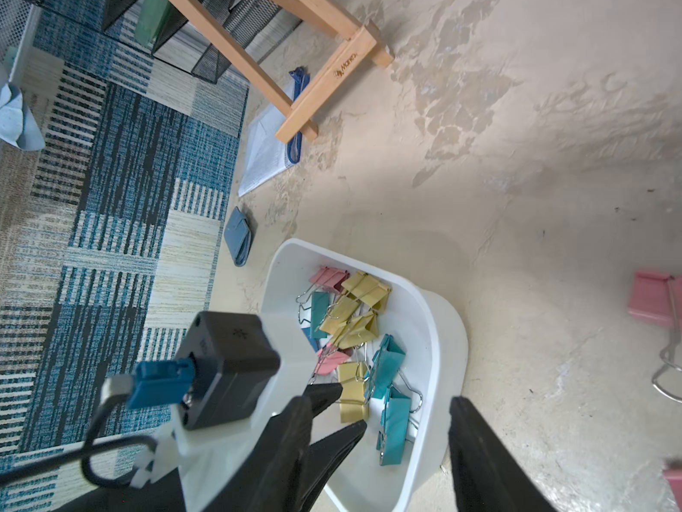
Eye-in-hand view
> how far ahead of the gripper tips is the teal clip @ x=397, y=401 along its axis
around 10.8cm
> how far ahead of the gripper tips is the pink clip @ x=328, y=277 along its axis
around 23.1cm
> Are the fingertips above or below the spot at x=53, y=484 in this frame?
above
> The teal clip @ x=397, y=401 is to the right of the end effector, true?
yes
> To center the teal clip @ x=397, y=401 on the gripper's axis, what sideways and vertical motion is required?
right by 1.5cm and down by 13.3cm
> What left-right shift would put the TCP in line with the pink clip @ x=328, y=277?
left by 6.2cm
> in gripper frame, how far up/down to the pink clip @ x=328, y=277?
down by 9.2cm
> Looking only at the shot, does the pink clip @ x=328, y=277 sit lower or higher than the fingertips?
higher
